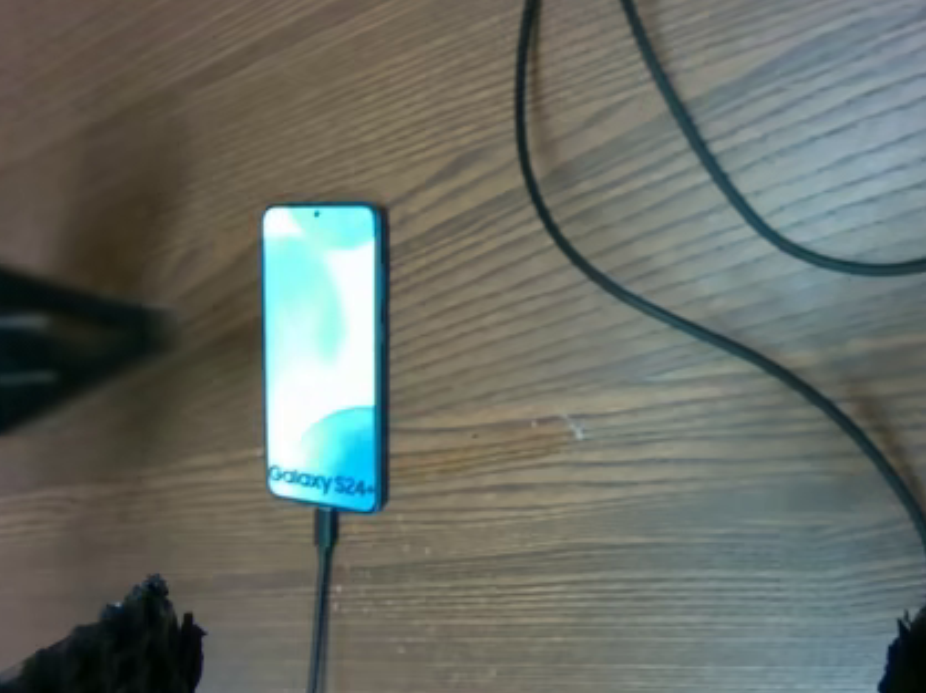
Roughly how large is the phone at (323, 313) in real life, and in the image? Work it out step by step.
True span ≈ 15.7 cm
Opposite edges: (323, 204), (323, 505)
Span in pixels = 505 − 204 = 301 px
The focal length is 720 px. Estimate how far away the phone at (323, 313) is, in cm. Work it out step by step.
Distance = focal length × true span ÷ span in pixels = 720 × 15.7 ÷ 301 = 37.6 cm
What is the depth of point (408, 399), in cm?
36.5
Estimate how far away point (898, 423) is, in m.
0.282
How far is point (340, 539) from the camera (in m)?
0.391
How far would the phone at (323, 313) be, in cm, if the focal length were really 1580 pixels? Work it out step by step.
Distance = focal length × true span ÷ span in pixels = 1580 × 15.7 ÷ 301 = 82.4 cm
